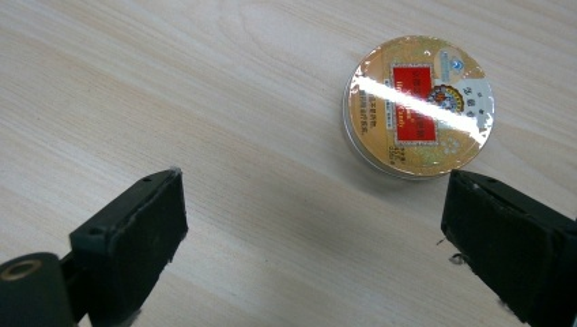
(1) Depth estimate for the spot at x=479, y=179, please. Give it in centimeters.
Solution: Looks like 8.4 centimeters.
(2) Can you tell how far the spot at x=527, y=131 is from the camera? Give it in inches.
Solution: Its depth is about 6.4 inches.
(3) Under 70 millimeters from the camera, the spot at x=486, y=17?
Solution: No
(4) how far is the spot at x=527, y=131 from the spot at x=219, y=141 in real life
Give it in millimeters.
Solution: Approximately 171 millimeters.
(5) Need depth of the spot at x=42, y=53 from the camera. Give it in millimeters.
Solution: I'd say 172 millimeters.
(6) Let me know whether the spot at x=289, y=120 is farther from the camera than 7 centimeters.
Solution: Yes
